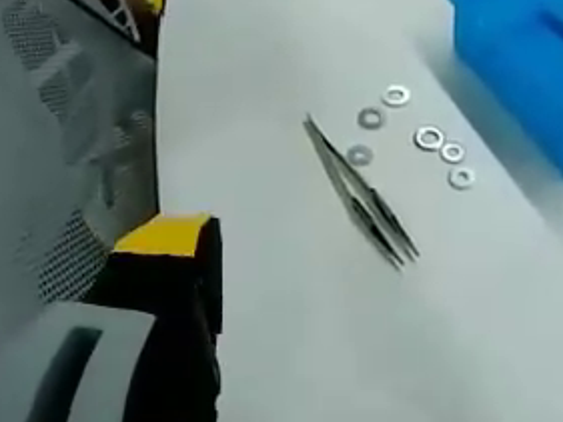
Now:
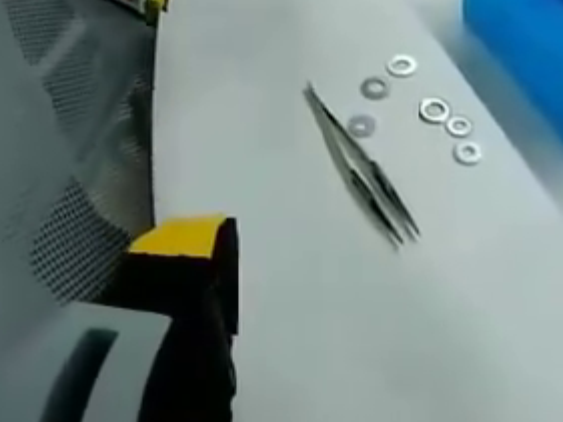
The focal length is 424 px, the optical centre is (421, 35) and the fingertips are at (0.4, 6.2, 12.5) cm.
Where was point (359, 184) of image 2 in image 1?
[360, 210]
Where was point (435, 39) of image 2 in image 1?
[428, 69]
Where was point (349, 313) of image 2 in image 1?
[353, 331]
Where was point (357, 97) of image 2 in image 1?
[354, 127]
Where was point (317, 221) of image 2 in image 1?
[320, 245]
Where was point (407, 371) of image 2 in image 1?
[409, 385]
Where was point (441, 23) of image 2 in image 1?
[434, 53]
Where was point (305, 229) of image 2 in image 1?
[309, 253]
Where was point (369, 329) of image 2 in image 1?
[372, 346]
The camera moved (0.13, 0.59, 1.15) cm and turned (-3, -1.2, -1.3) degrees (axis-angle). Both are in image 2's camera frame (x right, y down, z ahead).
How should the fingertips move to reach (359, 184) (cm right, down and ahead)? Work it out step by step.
Match in image 1: (360, 210)
Lens distortion: too large to triangulate
Depth by eye ≈ 21.4 cm
Right of the camera ≈ -3.3 cm
Down from the camera ≈ 7.9 cm
Offset = (right, down, depth) - fingertips = (-3.3, 7.9, 21.4) - (0.4, 6.2, 12.5) = (-3.7, 1.7, 8.9) cm
Between the fingers? no
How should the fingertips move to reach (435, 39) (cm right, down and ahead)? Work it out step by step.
Match in image 1: (428, 69)
Lens distortion: small
Without the rotation = (428, 69) rotated by (3, 1.2, 1.3) degrees = (436, 47)
Shift in y = 47 - 39 = 8 px, too small to triangulate
Depth by eye ≈ 31.3 cm
Right of the camera = (x - centre x) · depth / focal length = (435 - 421) · 31.3 / 424 = 1.0 cm
Down from the camera = (y - centre y) · depth / focal length = (39 - 35) · 31.3 / 424 = 0.3 cm
Offset = (right, down, depth) - fingertips = (1.0, 0.3, 31.3) - (0.4, 6.2, 12.5) = (0.6, -5.9, 18.8) cm
Between the fingers? no
